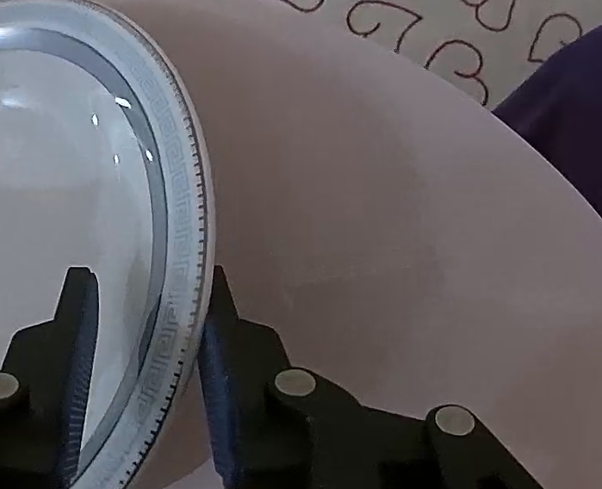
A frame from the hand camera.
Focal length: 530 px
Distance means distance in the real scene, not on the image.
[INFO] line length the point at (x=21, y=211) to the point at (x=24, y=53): 54 mm
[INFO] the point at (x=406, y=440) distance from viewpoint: 82 mm
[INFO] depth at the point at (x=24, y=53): 149 mm
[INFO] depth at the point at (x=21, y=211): 152 mm
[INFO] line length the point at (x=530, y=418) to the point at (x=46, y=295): 142 mm
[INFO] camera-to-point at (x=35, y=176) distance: 152 mm
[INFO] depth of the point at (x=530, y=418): 128 mm
